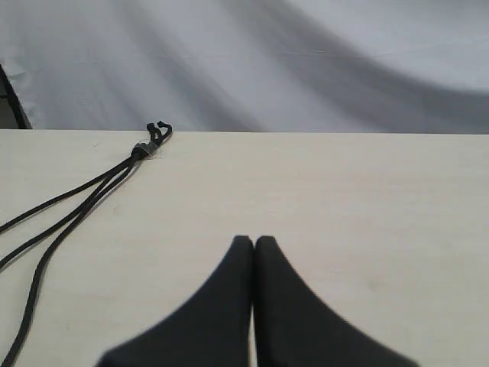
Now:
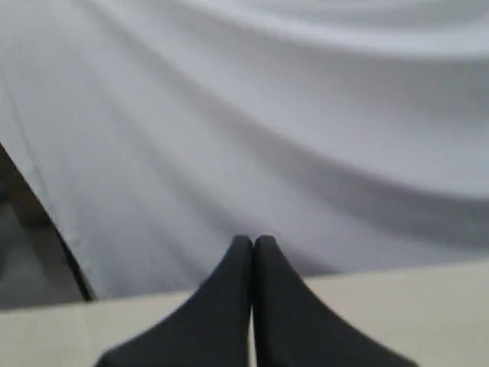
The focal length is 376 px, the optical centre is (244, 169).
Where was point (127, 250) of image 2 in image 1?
[73, 95]
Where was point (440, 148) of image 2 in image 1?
[413, 30]
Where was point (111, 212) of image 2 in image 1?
[59, 49]
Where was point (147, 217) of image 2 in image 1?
[99, 62]
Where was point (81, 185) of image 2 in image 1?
[25, 12]
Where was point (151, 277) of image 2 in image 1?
[98, 128]
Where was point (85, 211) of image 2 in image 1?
[29, 44]
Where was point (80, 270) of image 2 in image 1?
[21, 111]
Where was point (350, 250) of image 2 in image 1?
[302, 126]
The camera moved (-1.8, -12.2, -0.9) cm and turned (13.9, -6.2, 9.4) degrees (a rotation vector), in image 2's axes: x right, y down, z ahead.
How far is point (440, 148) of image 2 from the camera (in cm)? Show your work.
In image 1: (413, 30)
Lens distortion: small
Without the rotation = (413, 30) rotated by (-13.9, 6.2, -9.4) degrees = (433, 94)
Parallax in y = 94 - 148 = -54 px
Pixels from centre = 94 - 169 = -75 px
Depth = (focal length * move down - pixels from centre * move ahead) / parallax = (376 * (-12.2) - (-75) * (-0.9)) / (-54) = (-4587.2 - 67.5) / (-54) = -4654.7 / (-54) = 86.2 cm
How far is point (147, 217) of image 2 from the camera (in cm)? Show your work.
In image 1: (99, 62)
Lens distortion: small
Without the rotation = (99, 62) rotated by (-13.9, 6.2, -9.4) degrees = (140, 178)
Parallax in y = 178 - 217 = -39 px
Pixels from centre = 178 - 169 = 9 px
Depth = (focal length * move down - pixels from centre * move ahead) / parallax = (376 * (-12.2) - 9 * (-0.9)) / (-39) = (-4587.2 - (-8.1)) / (-39) = -4579.1 / (-39) = 117.4 cm
